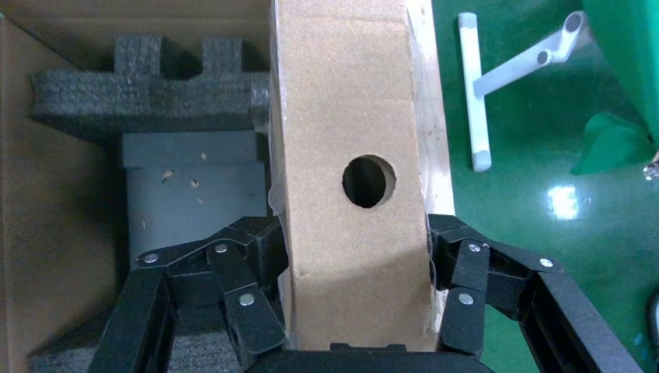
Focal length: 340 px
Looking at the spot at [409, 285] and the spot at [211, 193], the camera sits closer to the spot at [409, 285].
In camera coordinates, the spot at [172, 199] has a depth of 0.440 meters.
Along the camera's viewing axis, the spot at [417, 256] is 0.124 meters out.
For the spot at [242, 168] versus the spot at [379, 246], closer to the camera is the spot at [379, 246].
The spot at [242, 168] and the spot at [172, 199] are 0.099 meters apart.
